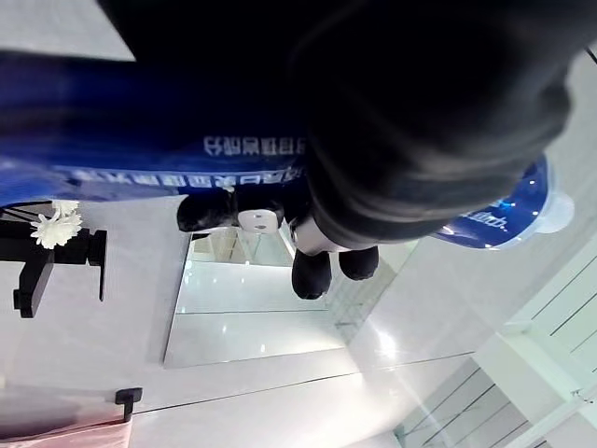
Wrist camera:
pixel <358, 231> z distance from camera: 80 millimetres
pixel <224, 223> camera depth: 113 millimetres
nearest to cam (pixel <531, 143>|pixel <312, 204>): Pixel <531, 143>
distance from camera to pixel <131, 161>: 80 millimetres
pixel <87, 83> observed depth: 70 millimetres
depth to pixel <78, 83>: 69 millimetres
